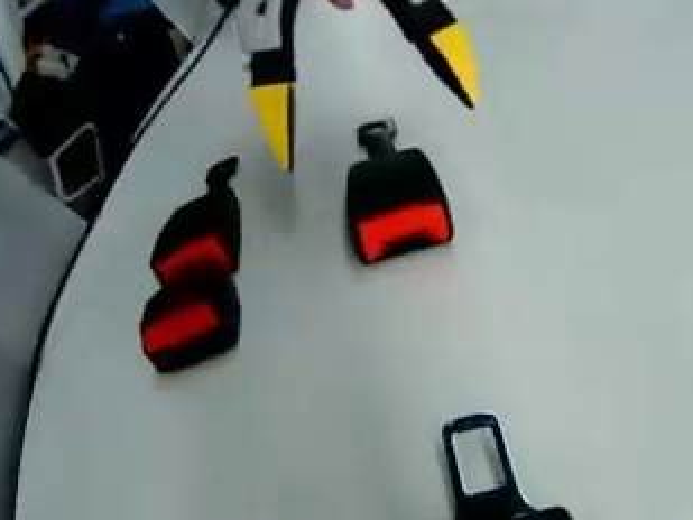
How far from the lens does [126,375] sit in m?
0.249

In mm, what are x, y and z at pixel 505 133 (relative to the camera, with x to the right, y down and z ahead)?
(105, -91, 310)

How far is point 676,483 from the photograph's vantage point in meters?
0.122

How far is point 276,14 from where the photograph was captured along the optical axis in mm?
238

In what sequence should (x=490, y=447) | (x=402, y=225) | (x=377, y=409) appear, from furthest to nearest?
(x=402, y=225), (x=377, y=409), (x=490, y=447)

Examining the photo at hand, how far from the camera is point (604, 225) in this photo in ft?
0.727

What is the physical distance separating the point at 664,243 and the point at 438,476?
16.4cm

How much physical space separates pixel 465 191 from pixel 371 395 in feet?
0.457

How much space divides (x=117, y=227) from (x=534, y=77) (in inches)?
15.03

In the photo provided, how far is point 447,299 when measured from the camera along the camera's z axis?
21.5 cm

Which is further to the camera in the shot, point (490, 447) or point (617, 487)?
point (490, 447)

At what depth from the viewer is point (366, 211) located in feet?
0.759

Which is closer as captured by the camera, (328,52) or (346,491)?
(346,491)

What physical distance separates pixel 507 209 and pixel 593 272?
0.064 metres

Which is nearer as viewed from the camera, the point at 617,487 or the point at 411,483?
the point at 617,487

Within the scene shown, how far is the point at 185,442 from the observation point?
0.202 metres

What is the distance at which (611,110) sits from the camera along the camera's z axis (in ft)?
1.011

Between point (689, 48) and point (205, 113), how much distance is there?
0.550 m

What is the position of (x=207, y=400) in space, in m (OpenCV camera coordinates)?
(-0.069, 0.063, 0.216)

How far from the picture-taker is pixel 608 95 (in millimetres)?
328

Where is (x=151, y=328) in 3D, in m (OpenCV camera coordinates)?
(-0.099, 0.029, 0.222)

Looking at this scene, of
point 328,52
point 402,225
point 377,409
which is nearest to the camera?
point 377,409

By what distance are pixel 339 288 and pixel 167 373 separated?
0.104 meters
